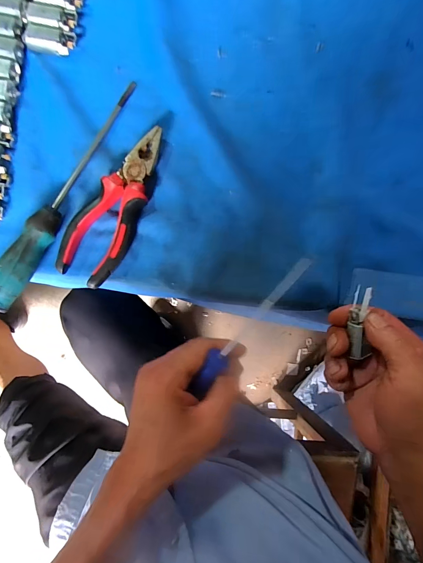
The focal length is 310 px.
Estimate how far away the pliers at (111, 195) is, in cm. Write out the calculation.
Opposite edges: (162, 134), (87, 286)
Physical span parallel to the image plane ≈ 16.1 cm
Span in the image = √((162 - 87)² + (286 - 134)²) = 169 px
Depth = focal length × physical span / span in the image = 310 × 16.1 / 169 = 29.5 cm
